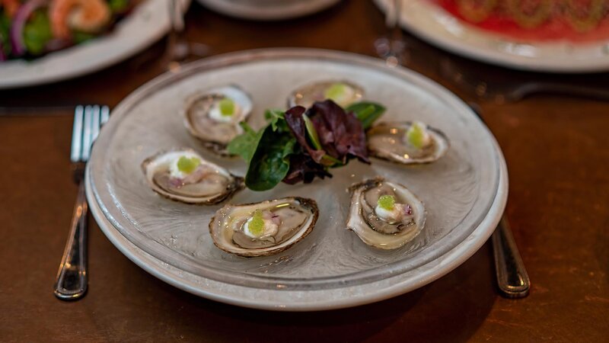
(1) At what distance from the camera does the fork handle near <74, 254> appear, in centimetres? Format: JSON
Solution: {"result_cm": 64.5}
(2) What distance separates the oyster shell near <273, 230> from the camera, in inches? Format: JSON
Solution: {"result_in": 23.9}
